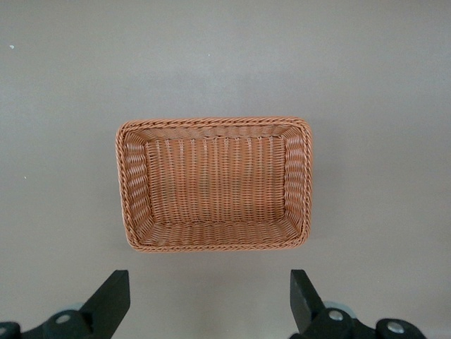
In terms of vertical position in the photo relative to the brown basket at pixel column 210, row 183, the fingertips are further down.
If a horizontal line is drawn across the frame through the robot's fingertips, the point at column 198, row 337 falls below it.
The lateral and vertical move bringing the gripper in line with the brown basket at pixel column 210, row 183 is 2.5 centimetres left and 0.6 centimetres up.
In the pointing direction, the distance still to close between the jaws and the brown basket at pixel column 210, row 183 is 38.1 centimetres.
